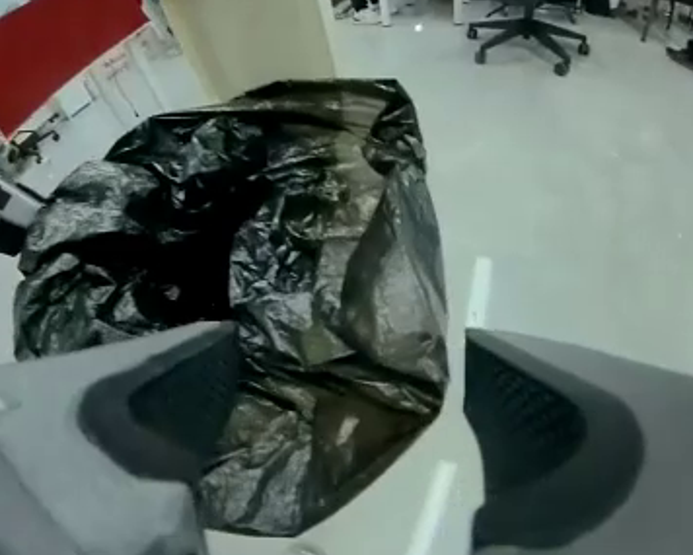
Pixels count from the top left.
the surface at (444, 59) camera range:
1117 mm
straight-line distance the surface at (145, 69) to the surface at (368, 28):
1523 mm
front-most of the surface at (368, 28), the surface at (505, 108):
the surface at (505, 108)
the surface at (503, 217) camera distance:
669 mm
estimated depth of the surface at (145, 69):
821 mm
